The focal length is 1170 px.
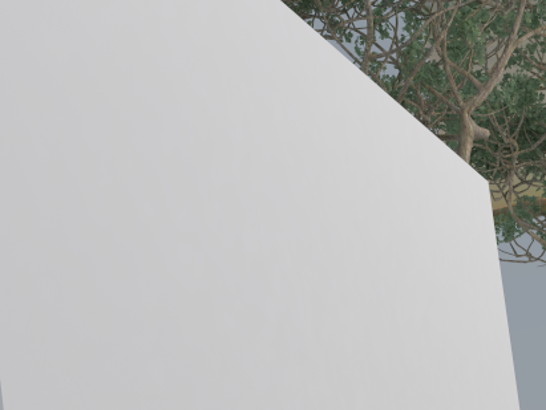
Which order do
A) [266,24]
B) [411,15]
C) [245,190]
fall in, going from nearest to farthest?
[245,190] < [266,24] < [411,15]

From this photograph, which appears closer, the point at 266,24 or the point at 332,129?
the point at 266,24

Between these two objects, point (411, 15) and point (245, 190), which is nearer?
point (245, 190)

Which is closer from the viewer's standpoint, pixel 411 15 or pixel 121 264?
pixel 121 264

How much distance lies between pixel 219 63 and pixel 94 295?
3.11 feet

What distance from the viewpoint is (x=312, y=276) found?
324 centimetres

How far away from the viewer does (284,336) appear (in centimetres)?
296

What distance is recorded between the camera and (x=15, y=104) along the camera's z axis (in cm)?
206

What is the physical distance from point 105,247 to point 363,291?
1.54 m

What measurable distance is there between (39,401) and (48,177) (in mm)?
407

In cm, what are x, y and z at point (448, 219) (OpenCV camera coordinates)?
(73, 6, 492)

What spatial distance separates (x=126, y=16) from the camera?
252cm

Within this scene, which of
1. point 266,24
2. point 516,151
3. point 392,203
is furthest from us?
point 516,151

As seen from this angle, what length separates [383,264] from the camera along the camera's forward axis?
3.90 metres

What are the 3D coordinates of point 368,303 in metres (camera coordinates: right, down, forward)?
(0.30, 0.31, 3.67)

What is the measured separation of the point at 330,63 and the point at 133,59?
1361mm

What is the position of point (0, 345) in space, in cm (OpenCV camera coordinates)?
(-42, 22, 186)

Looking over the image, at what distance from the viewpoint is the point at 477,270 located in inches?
208

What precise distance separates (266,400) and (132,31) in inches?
34.9

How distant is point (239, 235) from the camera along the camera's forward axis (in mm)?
2826

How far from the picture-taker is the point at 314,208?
11.0ft

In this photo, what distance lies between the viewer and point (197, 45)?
283 cm

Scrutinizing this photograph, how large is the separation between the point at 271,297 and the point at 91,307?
0.87m
